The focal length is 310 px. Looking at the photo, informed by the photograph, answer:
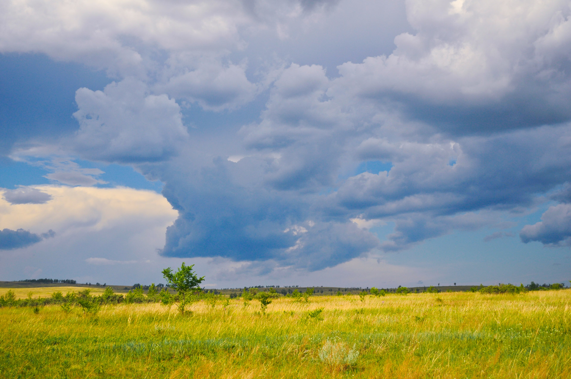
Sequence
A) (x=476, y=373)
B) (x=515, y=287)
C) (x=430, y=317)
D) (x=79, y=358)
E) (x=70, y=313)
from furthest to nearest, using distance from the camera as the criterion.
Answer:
(x=515, y=287)
(x=70, y=313)
(x=430, y=317)
(x=79, y=358)
(x=476, y=373)

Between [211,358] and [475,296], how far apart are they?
3246cm

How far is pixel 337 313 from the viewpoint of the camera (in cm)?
1770

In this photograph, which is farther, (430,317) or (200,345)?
(430,317)

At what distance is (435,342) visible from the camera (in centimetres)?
802

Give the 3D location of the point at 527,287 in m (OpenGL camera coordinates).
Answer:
(60.78, -24.58, -77.88)

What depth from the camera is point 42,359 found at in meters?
7.10

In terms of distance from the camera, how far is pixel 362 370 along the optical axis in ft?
21.9

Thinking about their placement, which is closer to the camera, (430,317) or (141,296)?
(430,317)

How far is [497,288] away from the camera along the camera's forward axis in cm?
4850

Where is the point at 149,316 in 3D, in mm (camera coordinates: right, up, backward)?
(-6457, -6000, -14680)

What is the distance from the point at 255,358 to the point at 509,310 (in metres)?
13.8

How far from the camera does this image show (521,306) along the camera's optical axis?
16688mm

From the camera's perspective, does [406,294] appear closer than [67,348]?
No

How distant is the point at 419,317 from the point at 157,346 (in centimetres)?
1080

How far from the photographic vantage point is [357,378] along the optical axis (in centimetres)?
601

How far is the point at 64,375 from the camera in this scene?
20.0 feet

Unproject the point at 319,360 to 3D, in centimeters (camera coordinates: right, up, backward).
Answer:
(79, -395, -717)

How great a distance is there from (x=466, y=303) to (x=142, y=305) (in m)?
21.7

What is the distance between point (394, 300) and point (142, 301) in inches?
1362

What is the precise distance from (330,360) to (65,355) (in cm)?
626

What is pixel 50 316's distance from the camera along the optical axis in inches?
599

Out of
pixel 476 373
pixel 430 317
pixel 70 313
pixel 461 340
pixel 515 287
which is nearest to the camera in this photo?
pixel 476 373
